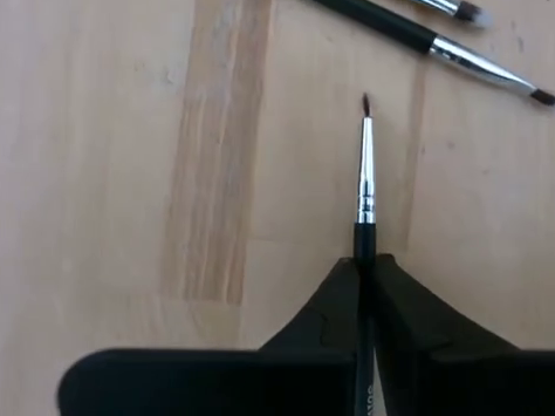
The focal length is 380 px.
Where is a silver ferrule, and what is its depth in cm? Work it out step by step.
Location: (456, 54)
Edge pixels: (432, 43), (532, 93)
Apparent size = sqrt((532 - 432)**2 + (93 - 43)**2) = 112 px
Physical size ~ 2.8 cm
Depth = focal length * physical size / apparent size = 380 * 2.8 / 112 = 9.5 cm
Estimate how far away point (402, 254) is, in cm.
9.8
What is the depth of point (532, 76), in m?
0.094
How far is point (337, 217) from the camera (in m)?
0.098
